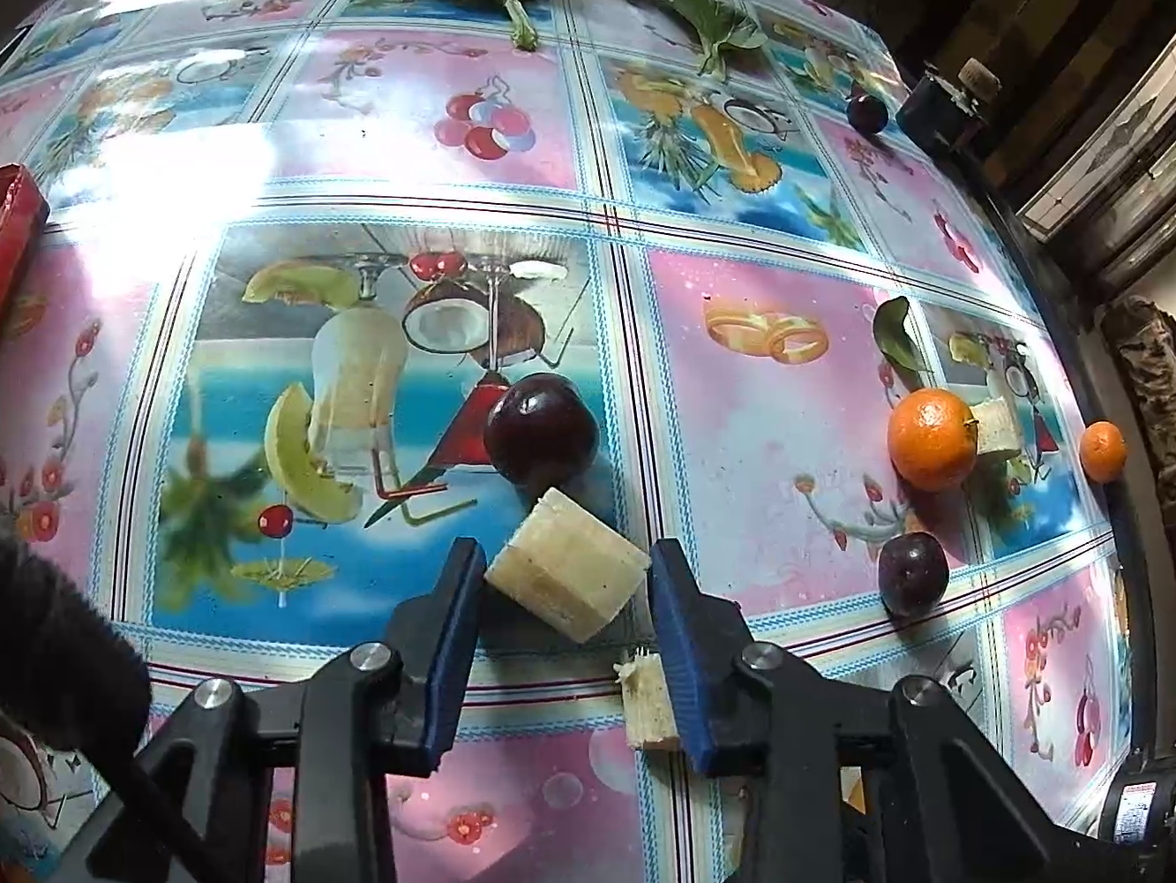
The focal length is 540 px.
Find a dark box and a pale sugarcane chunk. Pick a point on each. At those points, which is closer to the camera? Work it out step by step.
Dark box: at (940, 107), depth: about 29.5 cm
Pale sugarcane chunk: at (568, 577), depth: about 10.7 cm
Compare the depths: 10.7 < 29.5
Closer: pale sugarcane chunk
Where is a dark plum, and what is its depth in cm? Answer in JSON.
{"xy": [543, 430], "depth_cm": 12.4}
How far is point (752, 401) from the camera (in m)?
0.17
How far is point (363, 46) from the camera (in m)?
0.21
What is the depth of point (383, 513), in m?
0.13
